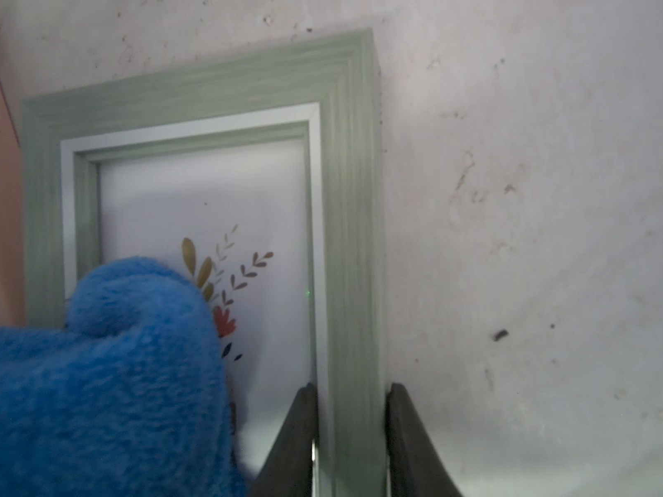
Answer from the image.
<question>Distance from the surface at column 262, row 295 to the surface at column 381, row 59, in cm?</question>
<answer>9.0 cm</answer>
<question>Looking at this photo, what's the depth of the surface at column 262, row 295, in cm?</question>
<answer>10.6 cm</answer>
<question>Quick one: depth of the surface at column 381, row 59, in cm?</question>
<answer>9.7 cm</answer>
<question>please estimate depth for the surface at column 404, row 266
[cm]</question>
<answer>9.8 cm</answer>
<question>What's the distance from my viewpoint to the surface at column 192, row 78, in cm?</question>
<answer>10.0 cm</answer>
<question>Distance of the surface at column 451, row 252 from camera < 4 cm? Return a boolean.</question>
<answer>False</answer>
